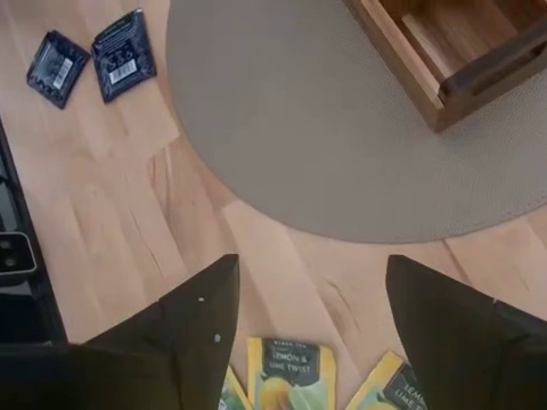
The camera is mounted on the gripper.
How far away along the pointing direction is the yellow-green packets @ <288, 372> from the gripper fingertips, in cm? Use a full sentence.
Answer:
The gripper's remaining advance to be level with the yellow-green packets @ <288, 372> is 10.9 centimetres.
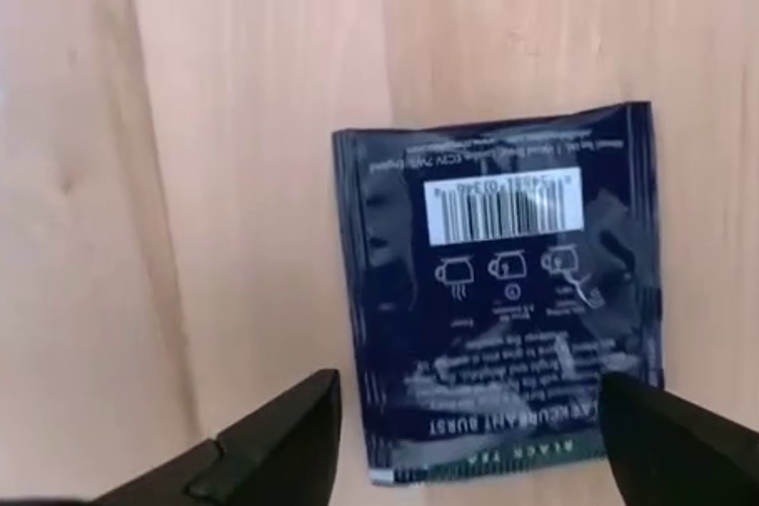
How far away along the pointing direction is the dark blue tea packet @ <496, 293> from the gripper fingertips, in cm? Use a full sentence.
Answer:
The gripper's remaining advance to be level with the dark blue tea packet @ <496, 293> is 0.7 centimetres.
